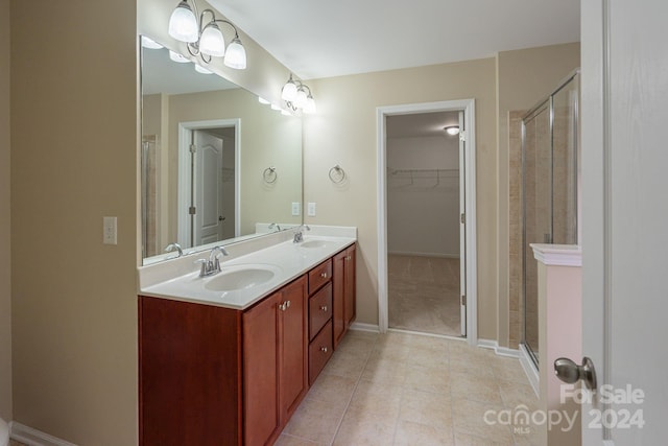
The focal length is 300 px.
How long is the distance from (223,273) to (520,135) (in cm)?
239

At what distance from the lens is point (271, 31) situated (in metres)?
2.15

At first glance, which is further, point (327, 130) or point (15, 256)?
point (327, 130)

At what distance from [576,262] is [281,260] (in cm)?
154

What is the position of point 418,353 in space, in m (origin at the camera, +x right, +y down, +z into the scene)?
(0.69, 1.07, 2.47)

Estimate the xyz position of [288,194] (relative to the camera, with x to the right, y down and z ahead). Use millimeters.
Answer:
(-423, -262, 2812)

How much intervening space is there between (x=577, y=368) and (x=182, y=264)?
1.62m

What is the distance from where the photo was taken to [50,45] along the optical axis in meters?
1.51

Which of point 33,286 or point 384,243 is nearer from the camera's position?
point 33,286

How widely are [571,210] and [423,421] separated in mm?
1465

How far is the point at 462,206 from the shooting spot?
8.69 feet

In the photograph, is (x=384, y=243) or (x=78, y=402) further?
(x=384, y=243)

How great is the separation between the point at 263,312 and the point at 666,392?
4.00ft

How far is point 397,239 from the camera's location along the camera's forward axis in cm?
627

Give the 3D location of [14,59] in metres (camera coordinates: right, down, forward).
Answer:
(-1.67, -0.86, 1.58)

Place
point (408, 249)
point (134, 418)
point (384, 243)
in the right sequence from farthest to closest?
point (408, 249)
point (384, 243)
point (134, 418)

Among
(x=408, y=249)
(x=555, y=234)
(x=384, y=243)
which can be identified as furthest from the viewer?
(x=408, y=249)

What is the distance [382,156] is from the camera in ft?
9.11

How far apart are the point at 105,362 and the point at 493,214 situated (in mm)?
2747

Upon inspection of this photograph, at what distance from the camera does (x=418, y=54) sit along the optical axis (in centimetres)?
247

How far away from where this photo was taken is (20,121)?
1579 mm

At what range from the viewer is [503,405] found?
185 cm

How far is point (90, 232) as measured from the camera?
145 cm
